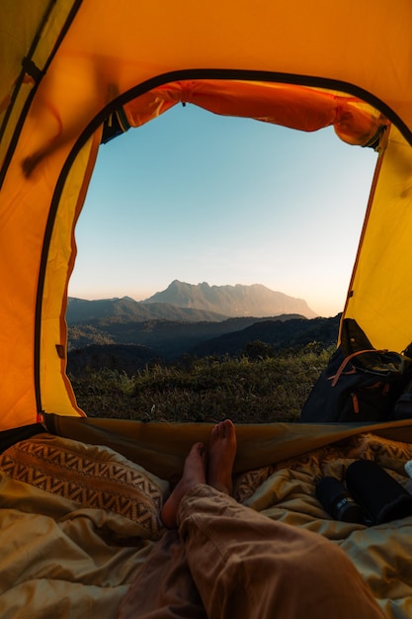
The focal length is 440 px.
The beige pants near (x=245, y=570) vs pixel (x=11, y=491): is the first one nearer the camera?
Yes.

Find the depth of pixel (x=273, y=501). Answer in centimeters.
116

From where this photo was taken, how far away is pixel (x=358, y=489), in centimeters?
115

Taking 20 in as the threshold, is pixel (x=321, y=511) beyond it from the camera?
Yes.

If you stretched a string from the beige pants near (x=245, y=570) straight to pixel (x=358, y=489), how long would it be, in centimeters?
49

